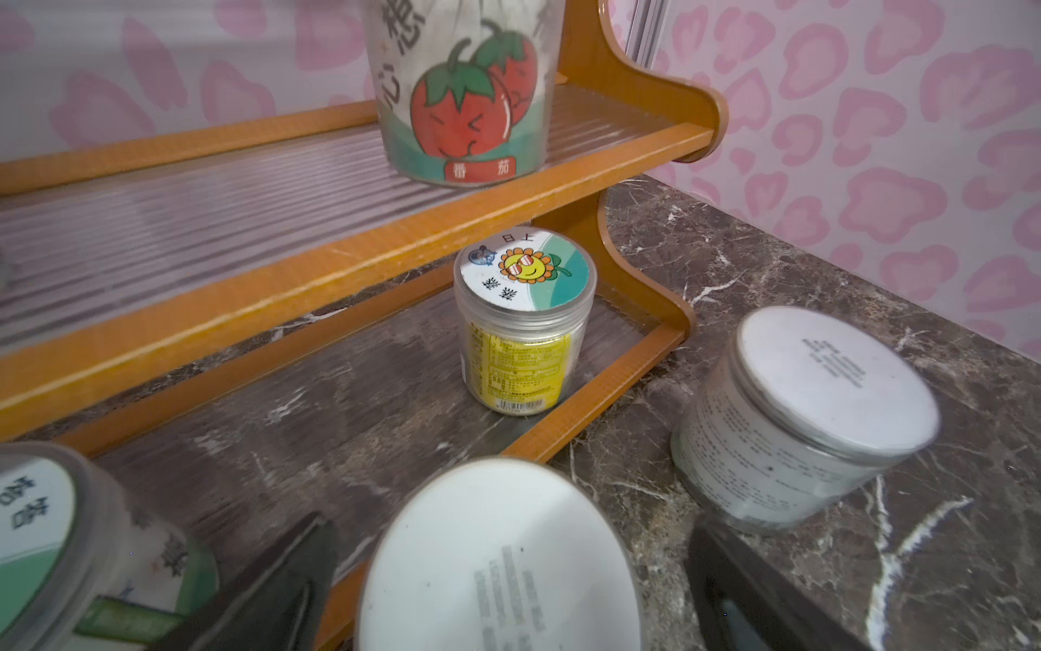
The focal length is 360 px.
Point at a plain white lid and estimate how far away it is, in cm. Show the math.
Location: (496, 503)
Endpoints: (375, 554), (624, 554)
Apparent size = 624 - 375 = 249 px
Physical size: about 8.0 cm
Distance = focal length * physical size / apparent size = 360 * 8.0 / 249 = 11.6 cm
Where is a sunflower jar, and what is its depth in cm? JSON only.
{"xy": [526, 276], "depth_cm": 20.4}
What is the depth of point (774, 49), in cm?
46.4
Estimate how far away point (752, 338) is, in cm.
18.8
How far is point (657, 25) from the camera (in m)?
0.529
